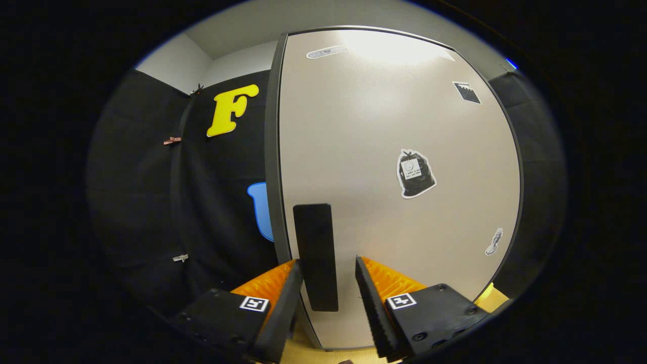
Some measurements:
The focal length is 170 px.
Operator: Which of point (185, 191) and point (287, 172) is at the greater distance from the camera? Use a full sentence.
Robot: When point (185, 191) and point (287, 172) are compared by camera distance, the farther is point (185, 191).
Operator: Report the depth value at point (427, 103). Use m. Use a full sentence.
Robot: The z-distance from the camera to point (427, 103) is 0.137 m.
Operator: Could you estimate how far point (367, 198) is from the camera? Use m. Use a full sentence.
Robot: Point (367, 198) is at a depth of 0.146 m.
Operator: Could you estimate how far point (349, 65) is from the camera? Use m. Use a full sentence.
Robot: Point (349, 65) has a depth from the camera of 0.145 m.
Operator: Order point (238, 255) and point (345, 233) by distance to the camera: which is closest? Use a full sentence.
Robot: Between point (238, 255) and point (345, 233), the one closer to the camera is point (345, 233).
